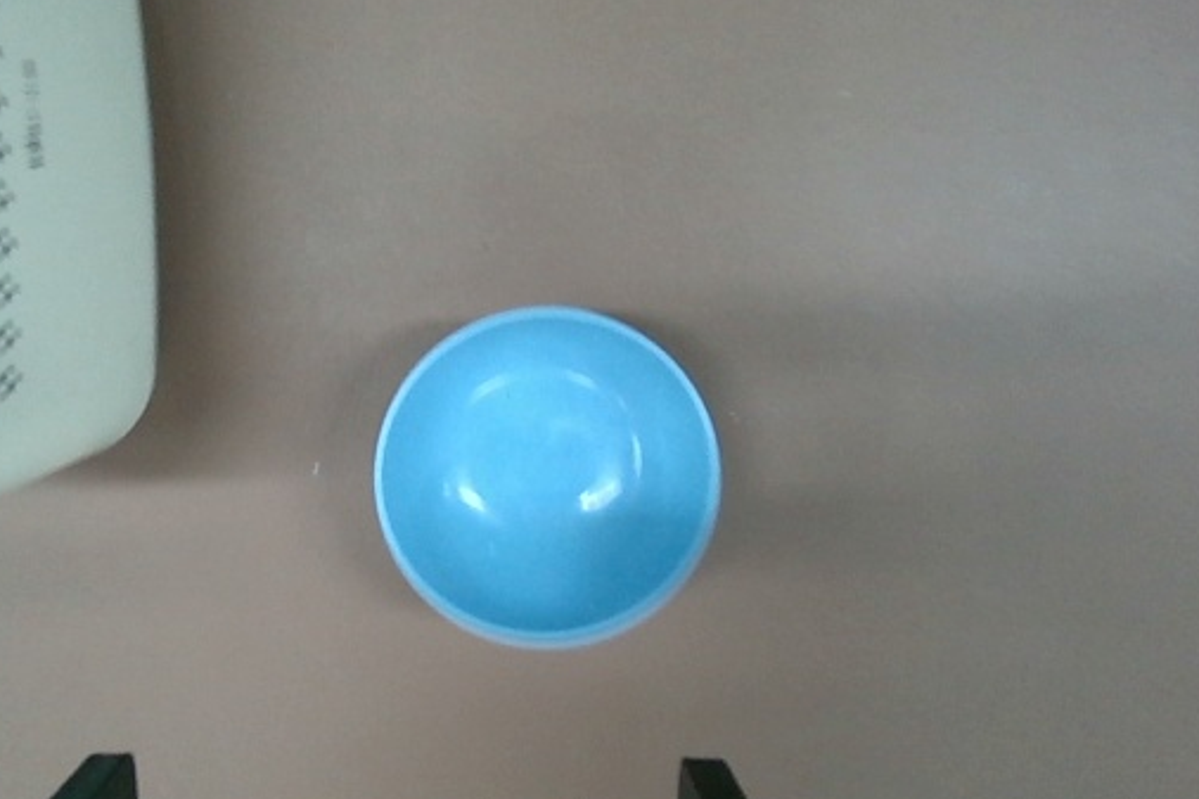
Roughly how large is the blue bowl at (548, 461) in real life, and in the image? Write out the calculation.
True size ≈ 13.6 cm
Edge pixels: (375, 476), (719, 476)
Apparent size = 719 − 375 = 344 px
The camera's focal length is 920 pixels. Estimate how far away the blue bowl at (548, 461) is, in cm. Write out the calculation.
Depth = focal length × true size / apparent size = 920 × 13.6 / 344 = 36.4 cm
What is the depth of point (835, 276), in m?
0.39
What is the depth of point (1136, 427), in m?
0.40
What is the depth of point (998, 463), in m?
0.40
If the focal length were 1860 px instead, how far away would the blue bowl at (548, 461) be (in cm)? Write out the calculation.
Depth = focal length × true size / apparent size = 1860 × 13.6 / 344 = 73.5 cm
